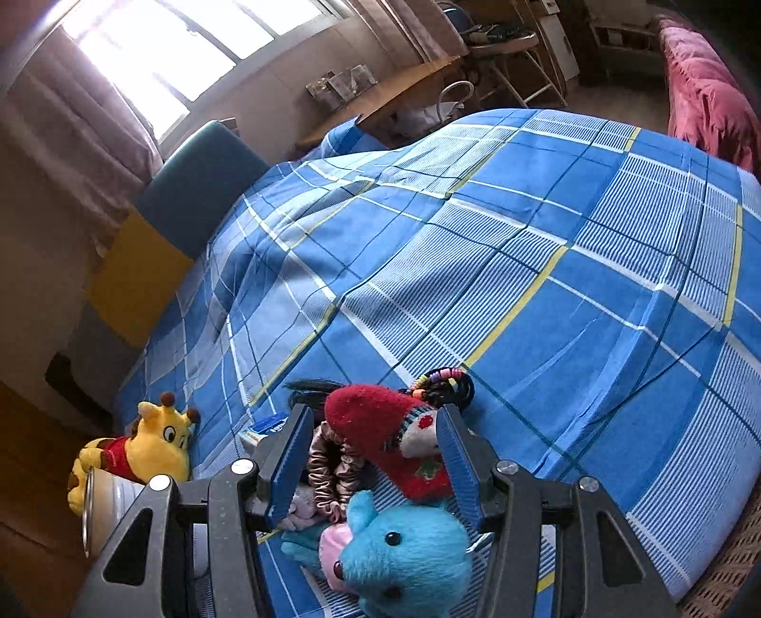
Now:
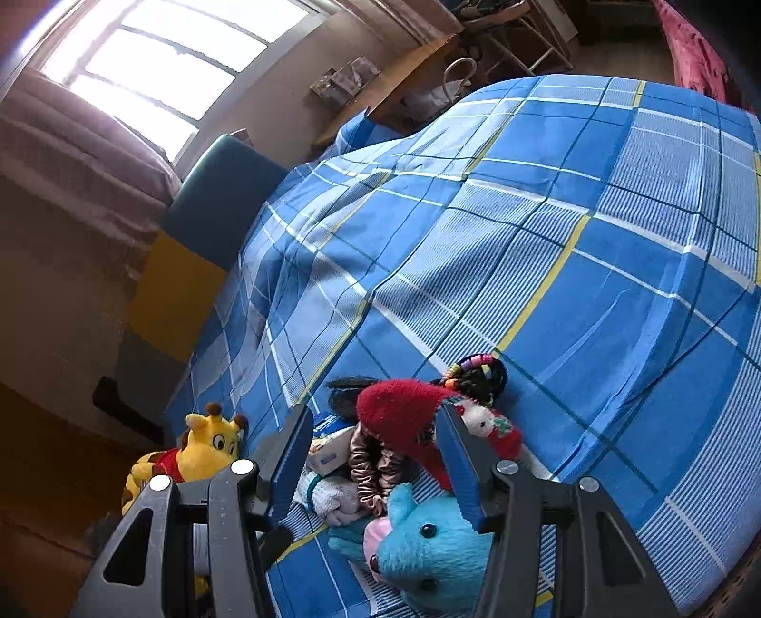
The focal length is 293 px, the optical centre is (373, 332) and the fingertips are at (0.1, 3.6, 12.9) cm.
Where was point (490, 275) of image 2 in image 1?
[463, 293]
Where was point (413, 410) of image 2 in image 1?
[381, 417]
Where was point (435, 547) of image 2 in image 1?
[401, 555]
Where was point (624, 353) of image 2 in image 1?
[591, 377]
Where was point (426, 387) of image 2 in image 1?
[395, 395]
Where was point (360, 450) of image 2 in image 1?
[319, 455]
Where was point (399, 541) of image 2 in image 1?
[363, 548]
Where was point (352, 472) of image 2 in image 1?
[309, 477]
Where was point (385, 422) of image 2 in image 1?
[353, 427]
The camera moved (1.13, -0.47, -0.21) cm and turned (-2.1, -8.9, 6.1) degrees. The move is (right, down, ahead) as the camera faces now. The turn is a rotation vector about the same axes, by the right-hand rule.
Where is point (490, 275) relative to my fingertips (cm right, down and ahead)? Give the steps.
In image 1: (463, 293)
Lens distortion: too large to triangulate
Estimated depth ~ 22.2 cm
Right of the camera ~ 9.5 cm
Down from the camera ~ -4.6 cm
Offset = (right, down, depth) - fingertips = (9.5, -4.6, 22.2) - (0.1, 3.6, 12.9) = (9.4, -8.2, 9.3) cm
Would the fingertips close on that exact spot? no
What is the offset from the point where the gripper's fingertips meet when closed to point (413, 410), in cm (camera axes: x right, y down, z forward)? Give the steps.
In image 1: (381, 417)
Lens distortion: small
With the camera's turn undone = (381, 417) rotated by (2.1, 8.9, -6.1) degrees = (435, 403)
Disparity in x = 435 - 413 = 22 px
Pixels from centre = 435 - 373 = 62 px
Depth = (focal length * move right - pixels from centre * move ahead) / disparity = (293 * 1.13 - 62 * (-0.21)) / 22 = (331.09 - (-13.02)) / 22 = 344.11 / 22 = 15.6 cm
Right of the camera ~ 2.2 cm
Down from the camera ~ 4.3 cm
Offset = (right, down, depth) - fingertips = (2.2, 4.3, 15.6) - (0.1, 3.6, 12.9) = (2.1, 0.7, 2.7) cm
Would the fingertips close on that exact spot? no
